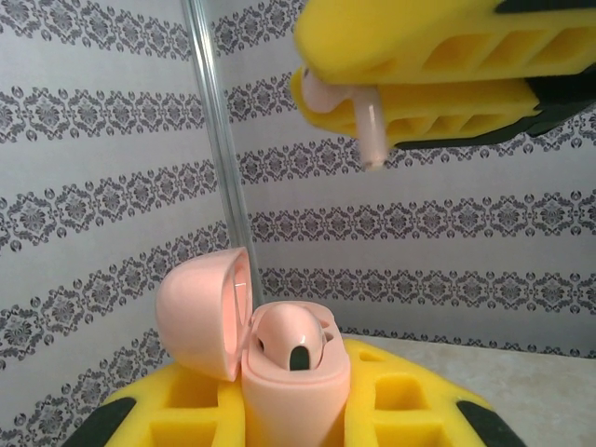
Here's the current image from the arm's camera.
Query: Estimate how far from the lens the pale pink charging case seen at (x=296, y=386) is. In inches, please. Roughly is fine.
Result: 2 in
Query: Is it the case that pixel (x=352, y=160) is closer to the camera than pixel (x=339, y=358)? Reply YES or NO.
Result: NO
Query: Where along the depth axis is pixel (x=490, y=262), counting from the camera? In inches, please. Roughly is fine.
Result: 25 in
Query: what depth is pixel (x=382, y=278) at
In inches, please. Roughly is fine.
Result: 29 in
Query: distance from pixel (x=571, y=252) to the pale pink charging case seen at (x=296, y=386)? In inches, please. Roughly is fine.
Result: 26 in
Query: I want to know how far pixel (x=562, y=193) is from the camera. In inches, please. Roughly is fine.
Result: 22 in
